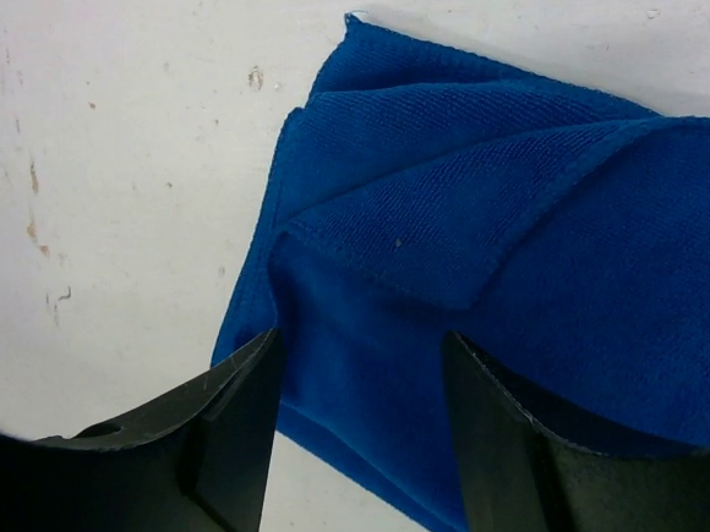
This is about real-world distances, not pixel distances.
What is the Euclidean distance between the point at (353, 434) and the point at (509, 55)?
0.130 m
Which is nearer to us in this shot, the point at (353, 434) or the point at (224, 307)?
the point at (353, 434)
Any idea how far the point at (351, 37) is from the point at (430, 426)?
0.129 m
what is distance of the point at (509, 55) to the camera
0.142 m
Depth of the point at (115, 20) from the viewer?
0.211 m
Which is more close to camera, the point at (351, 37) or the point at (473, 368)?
the point at (473, 368)
